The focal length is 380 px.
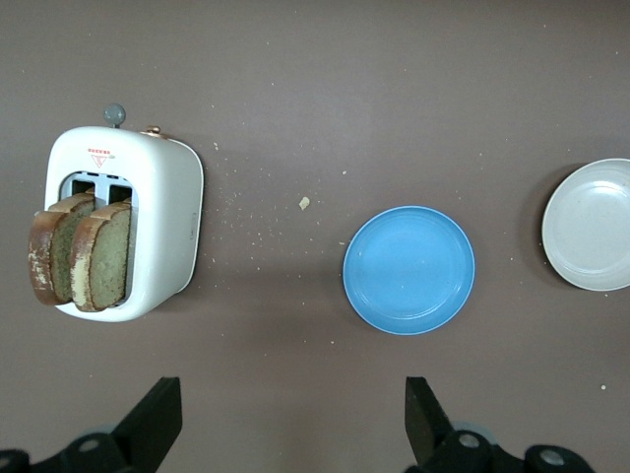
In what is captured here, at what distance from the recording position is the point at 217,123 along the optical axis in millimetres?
563

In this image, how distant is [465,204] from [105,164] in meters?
0.49

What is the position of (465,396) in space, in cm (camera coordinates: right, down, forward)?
(24.3, 25.8, 62.7)

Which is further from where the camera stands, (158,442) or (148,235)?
(148,235)

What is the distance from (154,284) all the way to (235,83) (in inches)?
12.20

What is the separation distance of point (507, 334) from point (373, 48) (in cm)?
48.8

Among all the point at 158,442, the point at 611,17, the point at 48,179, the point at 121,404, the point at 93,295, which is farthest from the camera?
the point at 121,404

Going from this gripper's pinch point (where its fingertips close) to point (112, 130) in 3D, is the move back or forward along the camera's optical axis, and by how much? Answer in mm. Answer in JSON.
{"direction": "forward", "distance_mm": 251}

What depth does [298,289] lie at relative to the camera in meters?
0.60

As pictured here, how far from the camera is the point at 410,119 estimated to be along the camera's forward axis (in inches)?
22.18

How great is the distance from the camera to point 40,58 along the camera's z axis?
55.0cm

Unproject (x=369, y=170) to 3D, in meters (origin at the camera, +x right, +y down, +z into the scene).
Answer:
(0.077, -0.105, 0.574)

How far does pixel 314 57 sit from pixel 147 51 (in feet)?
0.80

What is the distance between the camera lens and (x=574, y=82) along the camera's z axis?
556 mm

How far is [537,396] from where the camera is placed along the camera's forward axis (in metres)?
0.63

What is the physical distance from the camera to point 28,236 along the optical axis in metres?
0.59

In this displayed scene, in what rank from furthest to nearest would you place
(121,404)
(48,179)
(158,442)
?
(121,404), (48,179), (158,442)

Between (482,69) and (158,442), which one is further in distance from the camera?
(482,69)

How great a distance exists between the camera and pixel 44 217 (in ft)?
1.18

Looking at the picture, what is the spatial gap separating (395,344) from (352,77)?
0.42 metres

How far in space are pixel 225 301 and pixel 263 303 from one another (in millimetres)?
59

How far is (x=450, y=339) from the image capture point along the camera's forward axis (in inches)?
24.12

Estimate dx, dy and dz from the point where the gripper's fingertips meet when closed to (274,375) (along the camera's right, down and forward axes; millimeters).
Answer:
(-61, 158, 457)

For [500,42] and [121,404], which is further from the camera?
[121,404]

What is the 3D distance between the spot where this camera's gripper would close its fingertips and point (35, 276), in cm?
32.0

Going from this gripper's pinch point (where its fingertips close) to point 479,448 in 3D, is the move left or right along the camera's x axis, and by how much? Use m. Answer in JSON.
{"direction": "right", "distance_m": 0.053}

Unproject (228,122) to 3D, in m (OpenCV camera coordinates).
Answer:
(-0.132, -0.174, 0.563)
